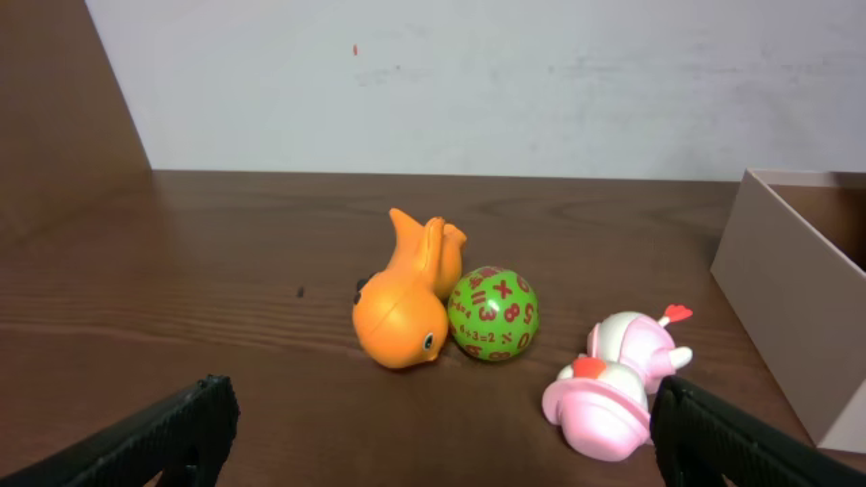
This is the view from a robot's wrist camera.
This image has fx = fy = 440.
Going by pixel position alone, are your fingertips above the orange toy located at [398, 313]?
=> No
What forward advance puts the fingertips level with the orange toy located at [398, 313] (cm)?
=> 17.3 centimetres
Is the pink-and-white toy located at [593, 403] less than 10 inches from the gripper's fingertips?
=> Yes
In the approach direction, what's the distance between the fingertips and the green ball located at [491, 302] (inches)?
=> 7.0 inches
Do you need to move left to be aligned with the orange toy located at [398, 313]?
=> Yes
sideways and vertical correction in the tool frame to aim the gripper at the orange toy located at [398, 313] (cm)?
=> Left: 2.5 centimetres and down: 9.9 centimetres
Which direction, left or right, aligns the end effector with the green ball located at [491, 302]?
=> Right
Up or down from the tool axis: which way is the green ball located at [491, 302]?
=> Down
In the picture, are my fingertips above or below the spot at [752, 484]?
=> Above
